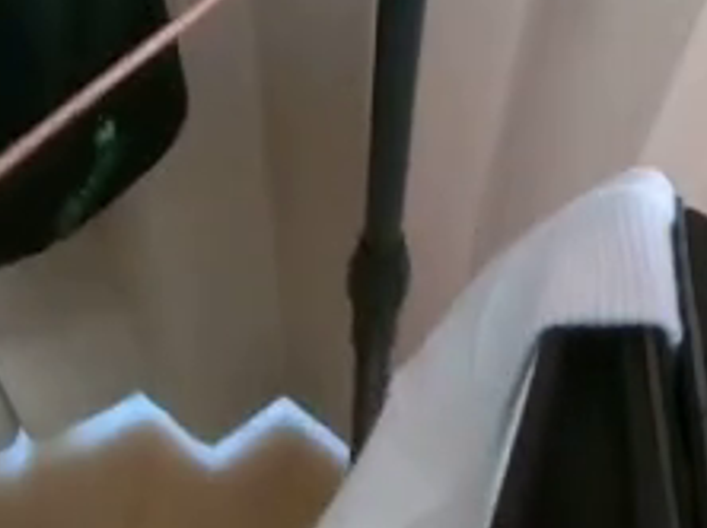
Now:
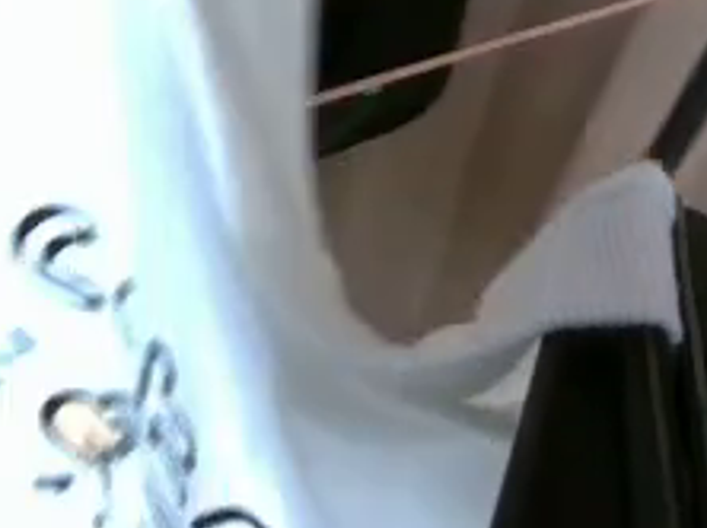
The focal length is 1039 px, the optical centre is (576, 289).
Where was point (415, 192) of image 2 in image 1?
[233, 219]
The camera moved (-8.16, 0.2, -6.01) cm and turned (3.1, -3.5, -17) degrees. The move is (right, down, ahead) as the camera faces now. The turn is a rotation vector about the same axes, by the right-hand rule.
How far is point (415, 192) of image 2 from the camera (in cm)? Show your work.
Match in image 1: (233, 219)
Lens distortion: small
Without the rotation = (233, 219) rotated by (-3.1, 3.5, 17) degrees = (329, 189)
Shift in x = 329 − 415 = -86 px
Pixels from centre = 329 − 576 = -247 px
Depth = (focal length × move right − pixels from centre × move ahead) ÷ shift = (1039 × (-8.16) − (-247) × (-6.01)) ÷ (-86) = (-8478.24 − 1484.47) ÷ (-86) = -9962.71 ÷ (-86) = 115.8 cm
